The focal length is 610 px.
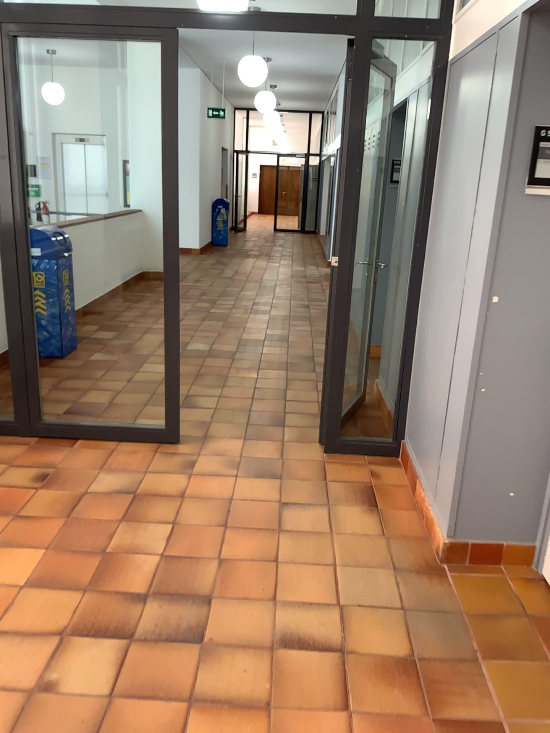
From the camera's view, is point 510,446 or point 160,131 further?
point 160,131

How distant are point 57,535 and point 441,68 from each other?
285cm

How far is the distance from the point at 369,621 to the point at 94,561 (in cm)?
114

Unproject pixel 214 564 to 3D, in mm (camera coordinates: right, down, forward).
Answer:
(-249, 868, 2594)

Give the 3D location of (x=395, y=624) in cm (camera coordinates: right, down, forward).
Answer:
(45, 99, 229)

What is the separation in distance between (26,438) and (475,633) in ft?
8.96

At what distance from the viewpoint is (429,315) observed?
126 inches

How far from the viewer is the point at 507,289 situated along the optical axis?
7.73 ft

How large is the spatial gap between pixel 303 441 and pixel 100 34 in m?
2.55

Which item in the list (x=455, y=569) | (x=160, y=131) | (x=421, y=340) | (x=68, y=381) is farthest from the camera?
(x=68, y=381)

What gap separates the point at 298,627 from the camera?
2.25 meters

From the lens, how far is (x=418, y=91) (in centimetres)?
321

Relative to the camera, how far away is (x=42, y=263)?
4.76 meters

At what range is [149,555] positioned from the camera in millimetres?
2629

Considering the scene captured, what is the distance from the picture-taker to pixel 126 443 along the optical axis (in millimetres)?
3701

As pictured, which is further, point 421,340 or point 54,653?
point 421,340

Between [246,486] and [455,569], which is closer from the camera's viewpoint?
[455,569]

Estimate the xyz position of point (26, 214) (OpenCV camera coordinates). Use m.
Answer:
(-1.42, -0.82, 3.51)

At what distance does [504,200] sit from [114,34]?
7.16 feet

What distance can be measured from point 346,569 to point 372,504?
60 cm

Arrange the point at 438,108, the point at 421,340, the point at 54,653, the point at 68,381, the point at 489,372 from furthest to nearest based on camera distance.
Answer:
the point at 68,381
the point at 421,340
the point at 438,108
the point at 489,372
the point at 54,653

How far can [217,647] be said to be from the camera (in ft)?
7.02

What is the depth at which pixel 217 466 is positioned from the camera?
137 inches
